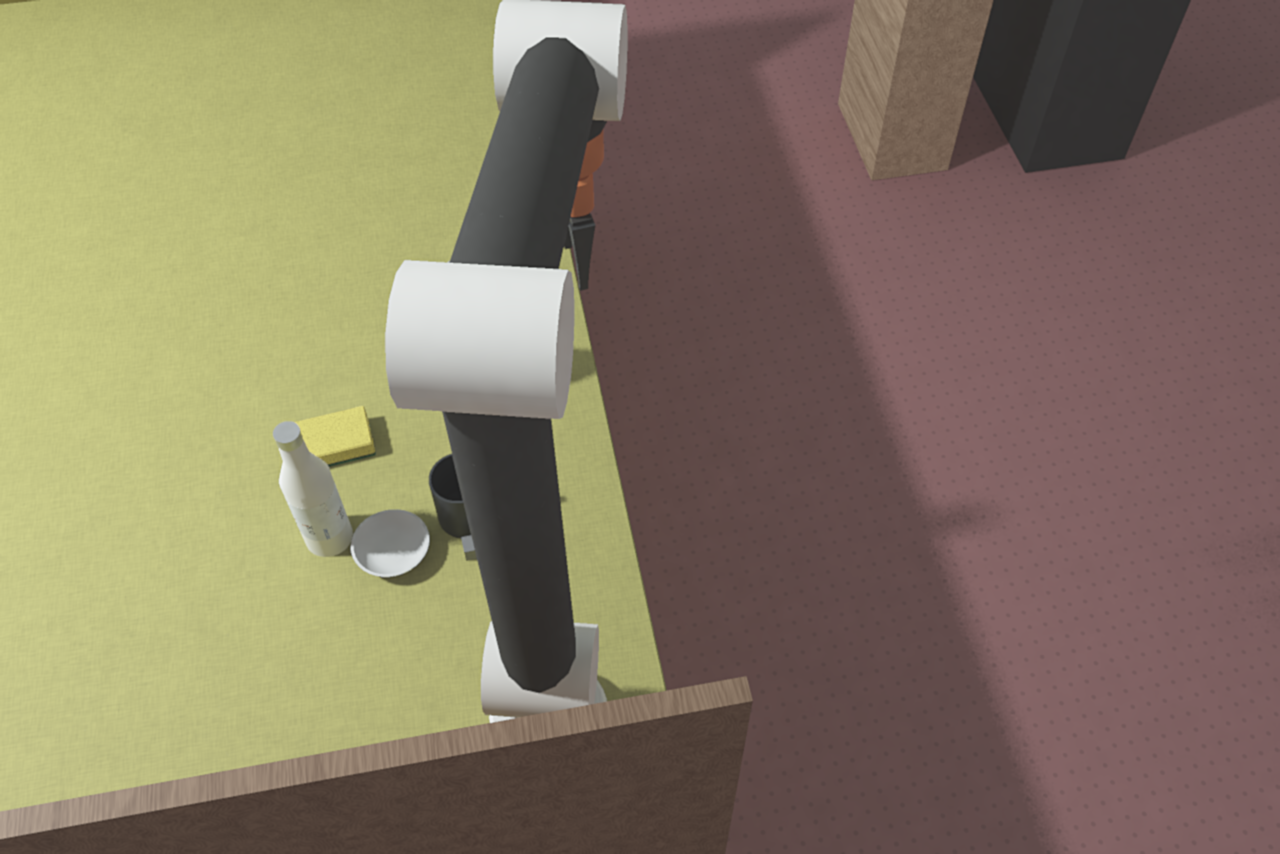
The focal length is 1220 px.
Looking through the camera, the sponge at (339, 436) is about 1.62 m away.
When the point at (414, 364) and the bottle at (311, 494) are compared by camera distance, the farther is the bottle at (311, 494).
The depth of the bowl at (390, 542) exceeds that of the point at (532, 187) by 0.64 m.
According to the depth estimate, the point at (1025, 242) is 2.77 m from the camera.
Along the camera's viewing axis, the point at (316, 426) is 1.63 m out.
